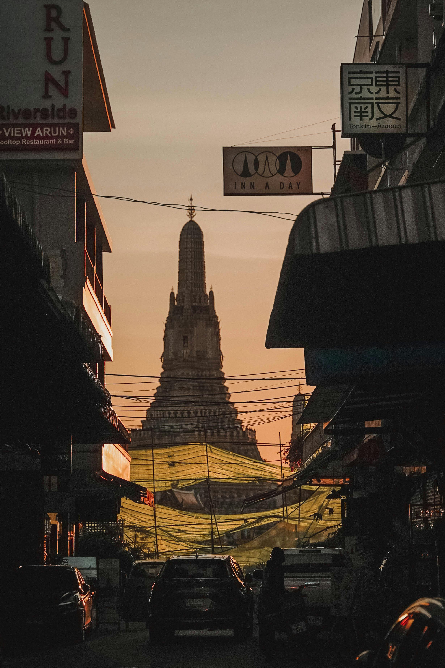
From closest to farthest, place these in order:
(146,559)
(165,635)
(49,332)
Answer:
(49,332) → (165,635) → (146,559)

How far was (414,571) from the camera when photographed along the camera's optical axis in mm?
17203

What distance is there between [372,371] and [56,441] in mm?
15311

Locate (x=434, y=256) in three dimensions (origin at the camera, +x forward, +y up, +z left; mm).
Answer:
(8726, 629, -1722)

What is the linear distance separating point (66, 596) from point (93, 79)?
24.4 m

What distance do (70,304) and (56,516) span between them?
59.0ft

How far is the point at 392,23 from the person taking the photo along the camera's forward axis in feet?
73.9

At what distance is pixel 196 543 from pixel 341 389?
4639cm

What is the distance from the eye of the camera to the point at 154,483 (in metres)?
75.8

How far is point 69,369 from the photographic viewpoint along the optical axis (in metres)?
17.6

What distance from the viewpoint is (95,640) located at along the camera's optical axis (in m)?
20.3

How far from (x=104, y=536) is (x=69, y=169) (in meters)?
21.4

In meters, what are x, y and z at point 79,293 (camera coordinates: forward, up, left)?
(34.03, 1.28, 4.54)

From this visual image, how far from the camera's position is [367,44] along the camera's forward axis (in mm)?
30090

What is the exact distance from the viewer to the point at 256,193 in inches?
738

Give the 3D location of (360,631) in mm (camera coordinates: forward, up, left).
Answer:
(15329, -4239, -1971)

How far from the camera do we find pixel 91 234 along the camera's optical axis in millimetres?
40313

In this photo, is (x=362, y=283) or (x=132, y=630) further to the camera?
(x=132, y=630)

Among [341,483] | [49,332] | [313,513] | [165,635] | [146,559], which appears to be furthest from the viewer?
[313,513]

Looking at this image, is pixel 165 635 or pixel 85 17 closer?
pixel 165 635

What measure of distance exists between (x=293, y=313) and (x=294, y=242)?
246 centimetres

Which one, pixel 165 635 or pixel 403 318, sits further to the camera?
pixel 165 635

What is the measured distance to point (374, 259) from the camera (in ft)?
28.3
